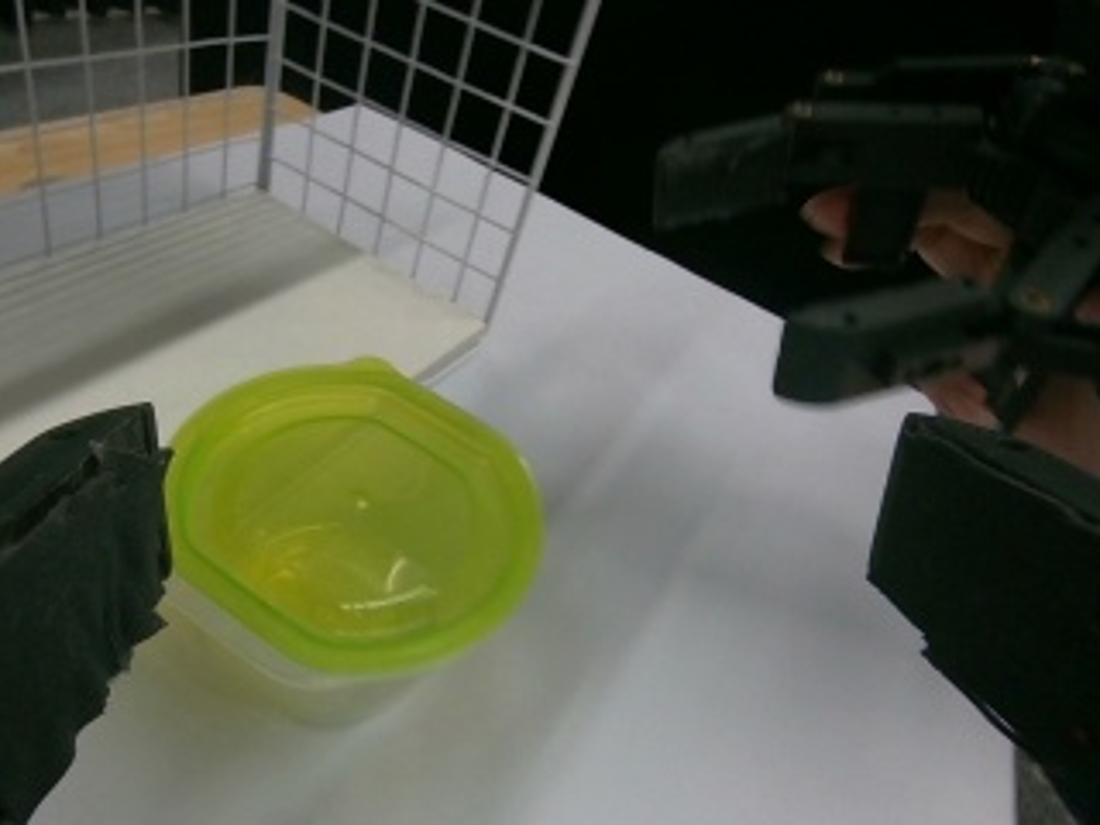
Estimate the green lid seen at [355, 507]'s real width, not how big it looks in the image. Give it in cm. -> 10.0
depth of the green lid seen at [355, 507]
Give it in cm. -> 21.4
